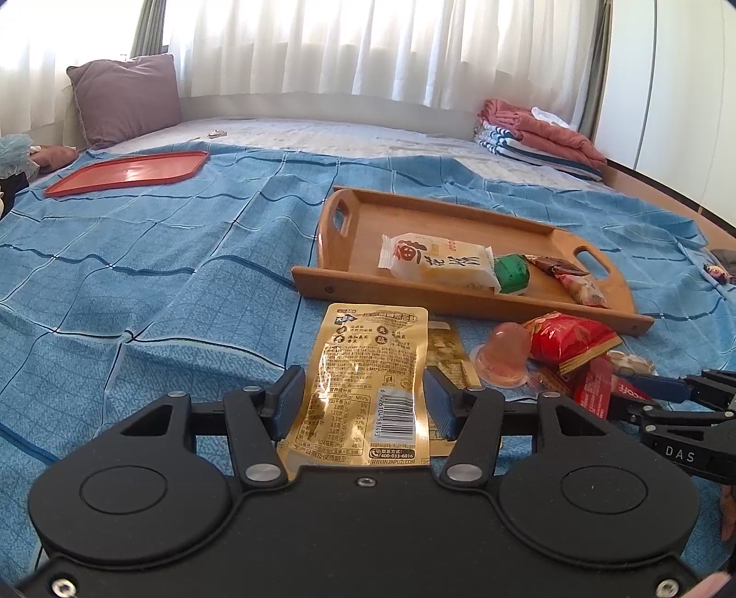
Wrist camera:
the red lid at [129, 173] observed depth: 21.9 inches
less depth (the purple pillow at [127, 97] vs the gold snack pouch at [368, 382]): The gold snack pouch
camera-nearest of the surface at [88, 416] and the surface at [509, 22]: The surface at [88, 416]
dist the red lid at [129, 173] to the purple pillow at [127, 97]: 31.3 inches
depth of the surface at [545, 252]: 16.8 inches
